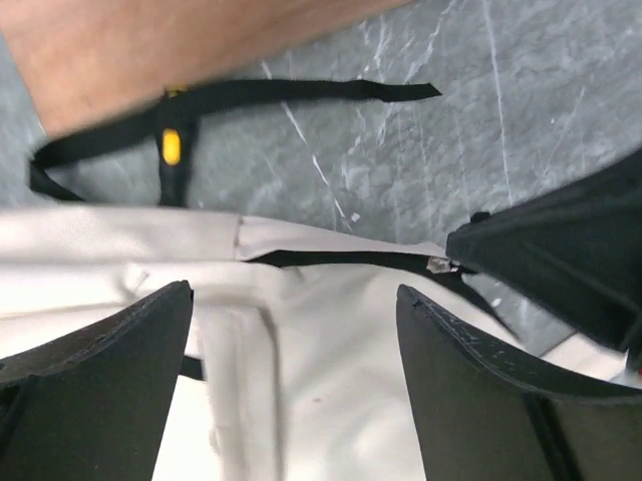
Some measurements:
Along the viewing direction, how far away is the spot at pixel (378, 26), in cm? 38.1 centimetres.
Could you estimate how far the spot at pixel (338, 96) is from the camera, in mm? 366 millimetres.
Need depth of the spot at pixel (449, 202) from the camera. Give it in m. 0.377 metres.
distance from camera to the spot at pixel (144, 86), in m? 0.342 metres.
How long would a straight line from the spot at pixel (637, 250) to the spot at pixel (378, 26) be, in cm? 30.3 centimetres.
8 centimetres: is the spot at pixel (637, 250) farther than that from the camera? Yes.
